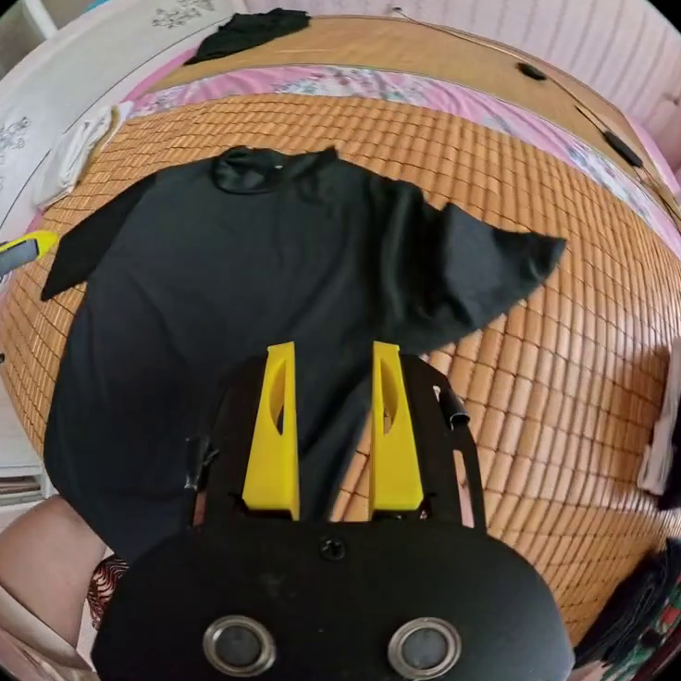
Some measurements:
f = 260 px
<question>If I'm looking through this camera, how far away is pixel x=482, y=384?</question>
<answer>That's 246 millimeters.</answer>
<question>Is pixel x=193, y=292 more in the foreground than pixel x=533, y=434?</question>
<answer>Nope.</answer>
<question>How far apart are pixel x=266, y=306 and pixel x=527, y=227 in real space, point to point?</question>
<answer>Roughly 361 millimeters.</answer>
